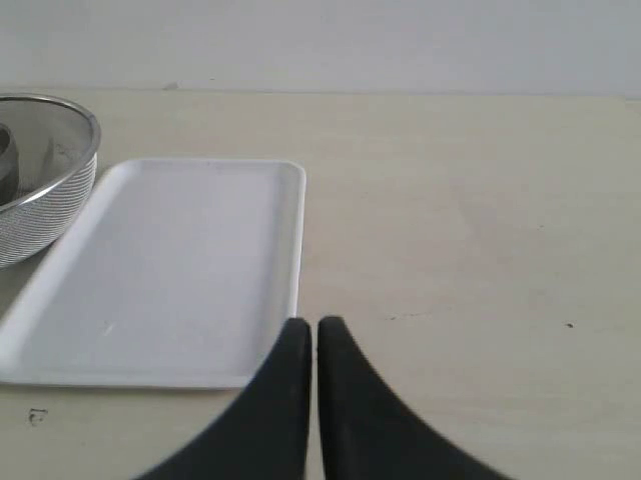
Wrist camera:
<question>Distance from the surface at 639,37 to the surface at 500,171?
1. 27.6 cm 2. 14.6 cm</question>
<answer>1</answer>
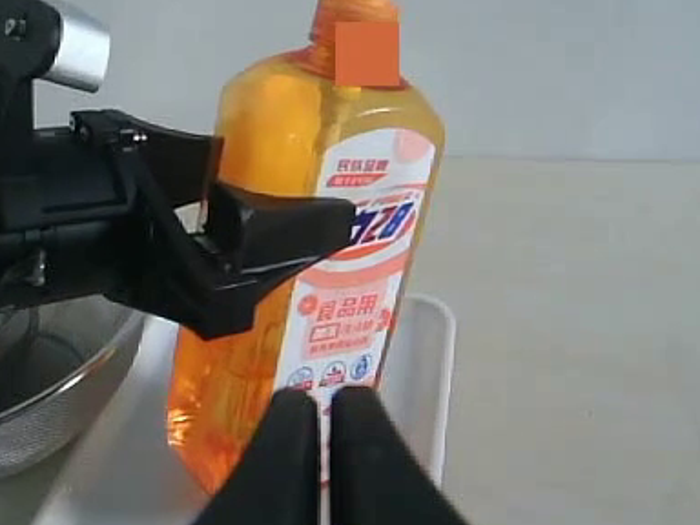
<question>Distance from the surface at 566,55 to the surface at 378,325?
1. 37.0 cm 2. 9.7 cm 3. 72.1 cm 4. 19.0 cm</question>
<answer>1</answer>
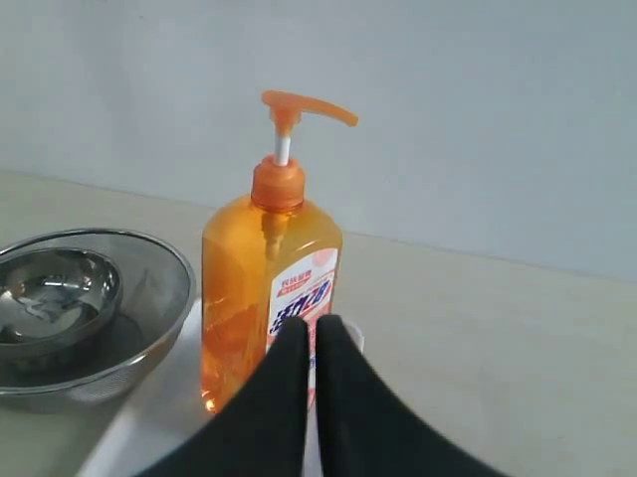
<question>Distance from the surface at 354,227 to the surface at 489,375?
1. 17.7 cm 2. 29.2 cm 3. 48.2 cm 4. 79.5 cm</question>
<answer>2</answer>
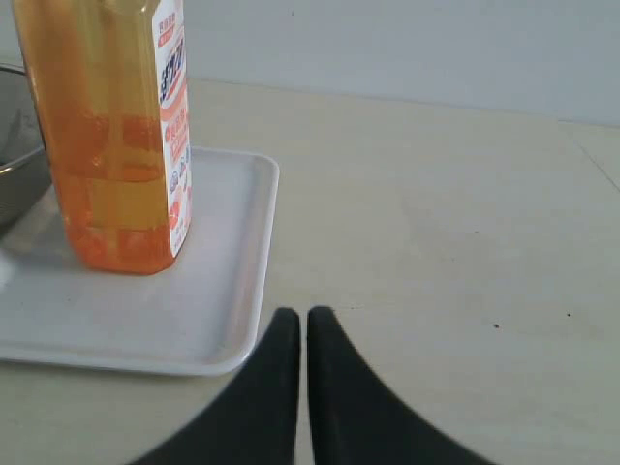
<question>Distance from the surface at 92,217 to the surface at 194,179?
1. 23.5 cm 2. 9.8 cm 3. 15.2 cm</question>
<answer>3</answer>
